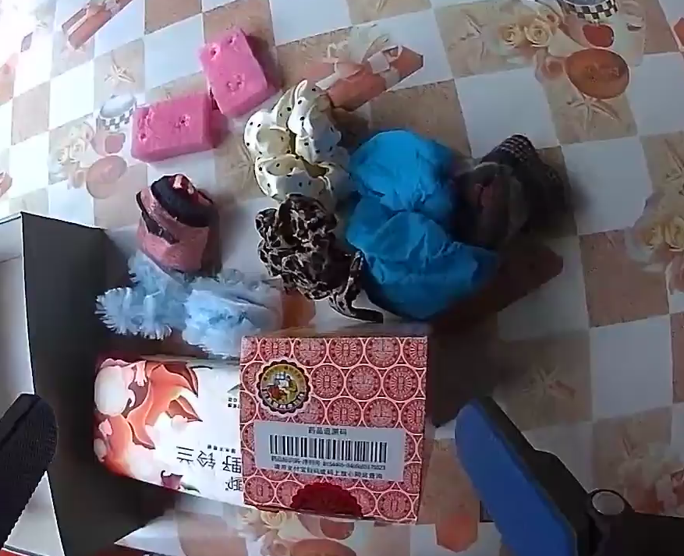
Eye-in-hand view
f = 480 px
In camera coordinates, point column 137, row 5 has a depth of 399 mm.
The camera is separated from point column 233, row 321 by 311 mm.
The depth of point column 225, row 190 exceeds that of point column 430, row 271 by 110 mm.
